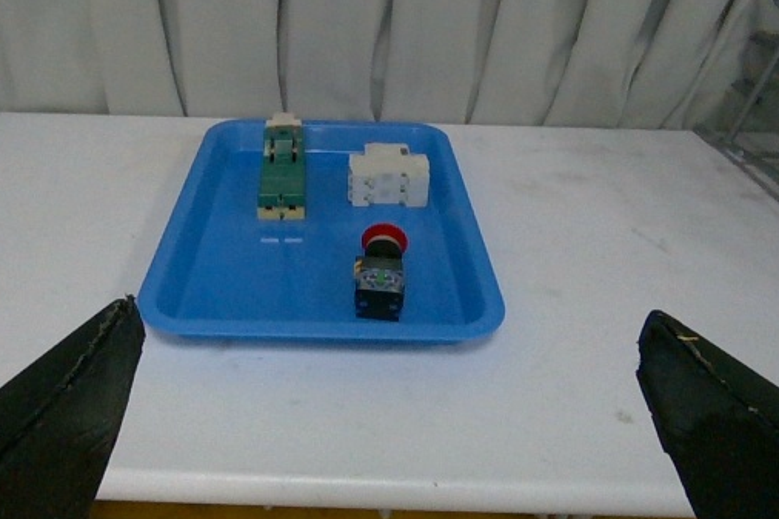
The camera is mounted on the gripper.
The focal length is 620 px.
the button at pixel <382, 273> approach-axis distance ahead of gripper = 28.2cm
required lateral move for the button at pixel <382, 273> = Right
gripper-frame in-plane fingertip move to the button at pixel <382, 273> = Right: 3.5cm, then down: 22.2cm
